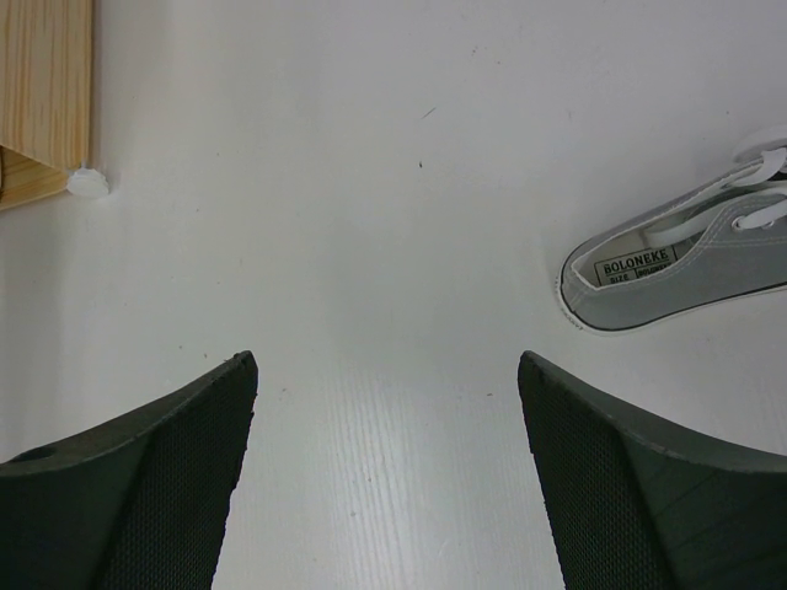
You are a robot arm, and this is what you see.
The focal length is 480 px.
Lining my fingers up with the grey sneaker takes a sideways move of 7.1 inches to the right.
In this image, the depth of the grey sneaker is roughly 10.3 inches.
